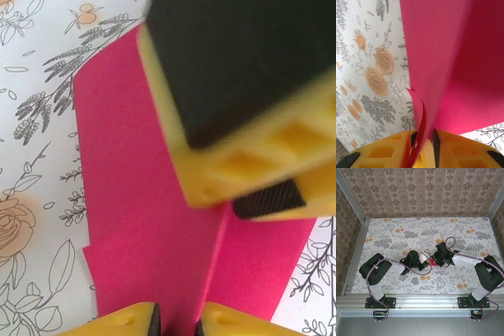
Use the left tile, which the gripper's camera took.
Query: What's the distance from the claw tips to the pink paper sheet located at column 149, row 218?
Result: approximately 3.9 centimeters
